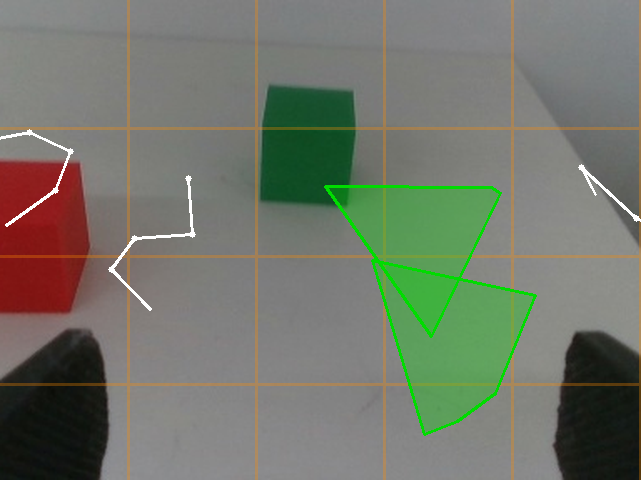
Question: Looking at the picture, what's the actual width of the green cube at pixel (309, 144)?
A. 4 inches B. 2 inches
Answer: B. 2 inches

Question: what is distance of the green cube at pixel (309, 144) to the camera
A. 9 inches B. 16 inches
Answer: B. 16 inches

